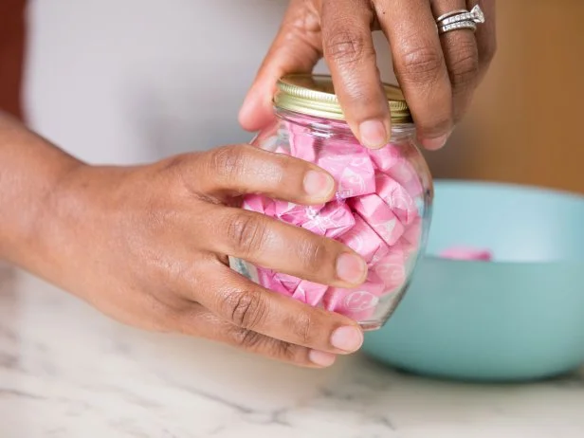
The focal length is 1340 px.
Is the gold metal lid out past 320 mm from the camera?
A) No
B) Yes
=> B)
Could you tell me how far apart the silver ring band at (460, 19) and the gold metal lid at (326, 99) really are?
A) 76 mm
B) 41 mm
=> A)
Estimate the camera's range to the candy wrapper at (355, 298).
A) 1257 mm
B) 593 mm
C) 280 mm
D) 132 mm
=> B)
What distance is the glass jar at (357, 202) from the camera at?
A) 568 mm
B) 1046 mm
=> A)
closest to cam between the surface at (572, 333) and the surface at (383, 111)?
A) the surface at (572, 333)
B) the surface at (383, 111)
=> B)
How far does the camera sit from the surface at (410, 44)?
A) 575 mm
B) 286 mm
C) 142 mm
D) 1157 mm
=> A)
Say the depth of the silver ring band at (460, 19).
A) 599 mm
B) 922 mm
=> A)
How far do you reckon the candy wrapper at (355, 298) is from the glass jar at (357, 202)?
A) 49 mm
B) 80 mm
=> A)
